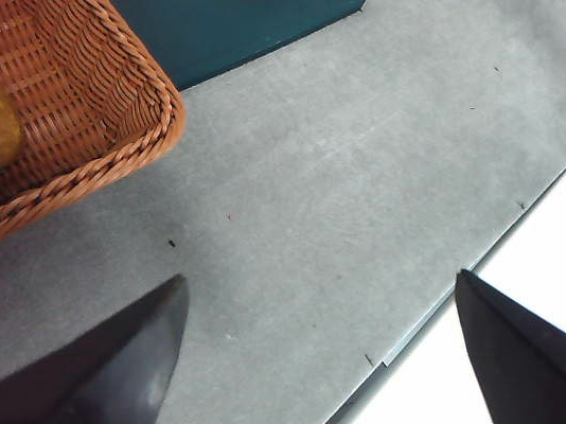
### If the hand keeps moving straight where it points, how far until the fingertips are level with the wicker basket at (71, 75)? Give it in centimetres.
I'd say 22.6cm.

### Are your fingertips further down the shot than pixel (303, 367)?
No.

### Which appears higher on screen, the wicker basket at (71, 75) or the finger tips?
In the frame, the wicker basket at (71, 75) appears higher than the finger tips.

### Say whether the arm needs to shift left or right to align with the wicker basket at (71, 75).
Pretty sure it's left.

